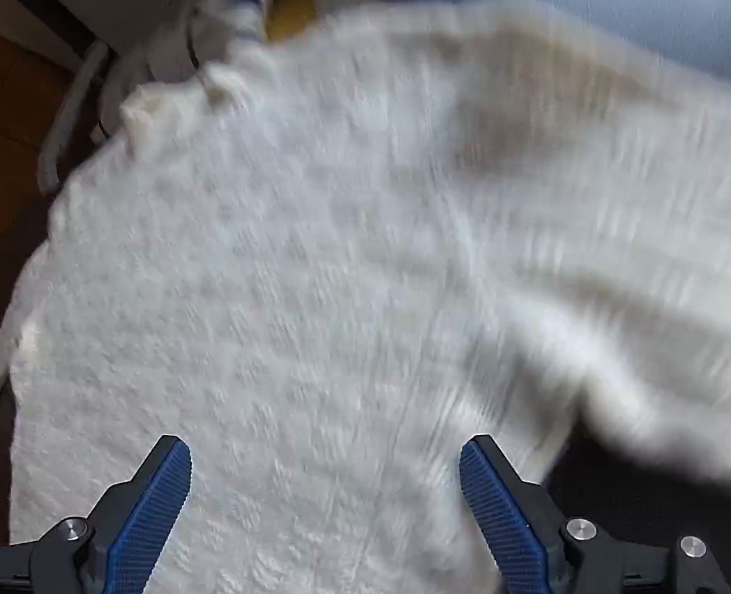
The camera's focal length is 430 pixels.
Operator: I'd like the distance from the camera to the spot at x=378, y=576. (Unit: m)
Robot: It's about 0.117 m away.
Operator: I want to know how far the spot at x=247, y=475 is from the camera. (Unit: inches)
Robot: Depth: 6.1 in.
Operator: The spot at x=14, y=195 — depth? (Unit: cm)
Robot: Its depth is about 104.1 cm.
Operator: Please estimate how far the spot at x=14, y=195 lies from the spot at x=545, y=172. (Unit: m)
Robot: Straight line: 1.537 m.
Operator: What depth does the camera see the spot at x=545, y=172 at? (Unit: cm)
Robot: Depth: 13.0 cm.
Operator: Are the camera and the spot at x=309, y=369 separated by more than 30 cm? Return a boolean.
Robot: False
